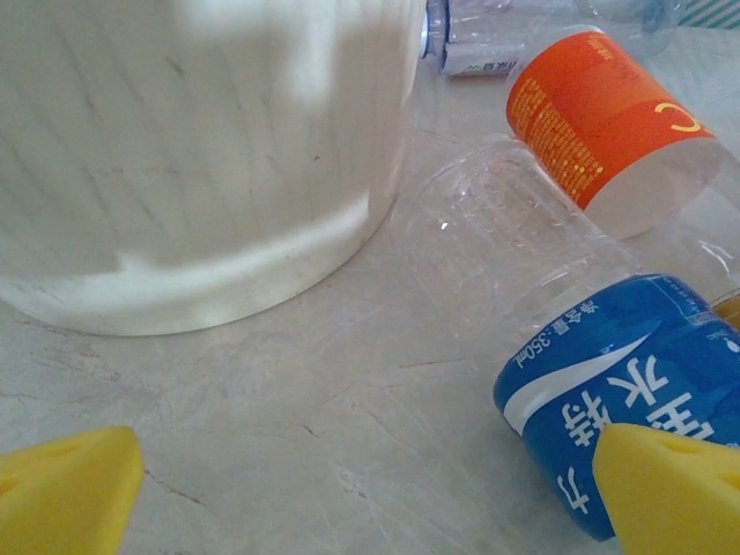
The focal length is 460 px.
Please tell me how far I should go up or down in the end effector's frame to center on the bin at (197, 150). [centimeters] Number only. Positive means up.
+5.1
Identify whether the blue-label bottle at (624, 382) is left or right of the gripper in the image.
right
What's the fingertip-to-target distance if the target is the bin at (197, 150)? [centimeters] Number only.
8.5
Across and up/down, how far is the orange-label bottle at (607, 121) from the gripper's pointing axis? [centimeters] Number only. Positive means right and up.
+9.5, +5.0
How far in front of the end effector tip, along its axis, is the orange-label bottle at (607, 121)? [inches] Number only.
4.6
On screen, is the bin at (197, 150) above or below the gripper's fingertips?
above
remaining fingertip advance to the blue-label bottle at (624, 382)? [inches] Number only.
0.5
